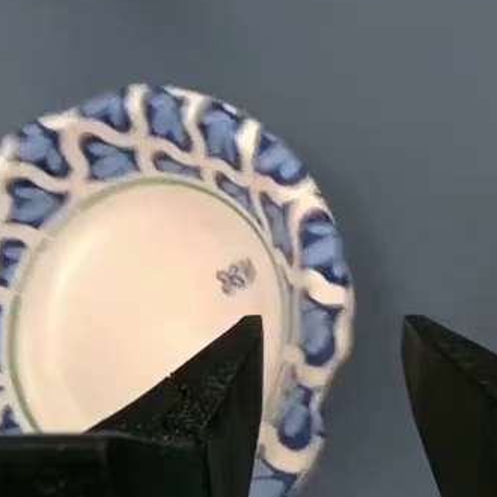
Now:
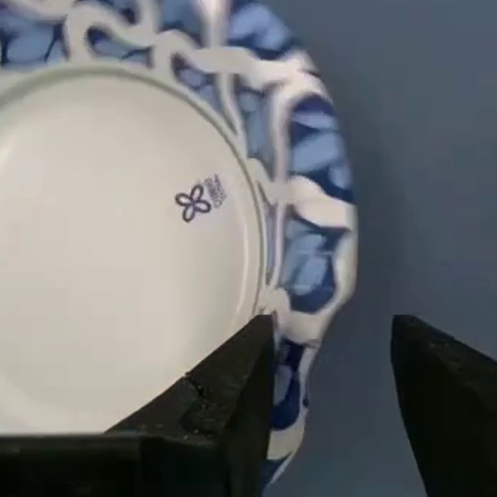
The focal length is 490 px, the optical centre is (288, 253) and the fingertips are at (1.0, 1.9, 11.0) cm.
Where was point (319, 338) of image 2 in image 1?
[326, 384]
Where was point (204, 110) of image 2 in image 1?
[239, 210]
